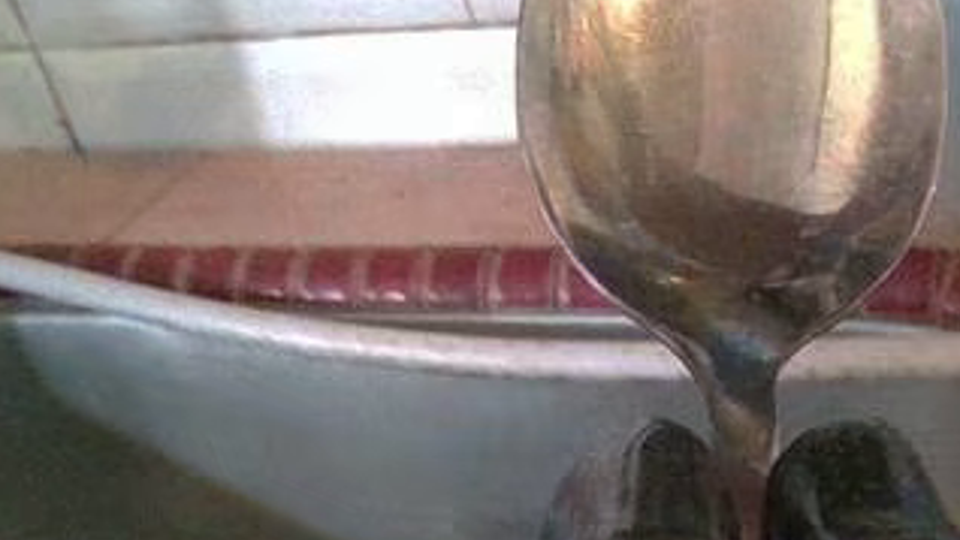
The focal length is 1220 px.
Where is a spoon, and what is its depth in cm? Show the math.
Location: (729, 34)
Opposite edges: (523, 141), (940, 141)
Span in pixels = 940 - 523 = 417 px
True span ≈ 4.0 cm
Depth = focal length * true span / span in pixels = 1220 * 4.0 / 417 = 11.7 cm
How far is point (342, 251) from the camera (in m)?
0.335
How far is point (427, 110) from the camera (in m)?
0.375
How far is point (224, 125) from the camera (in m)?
0.398
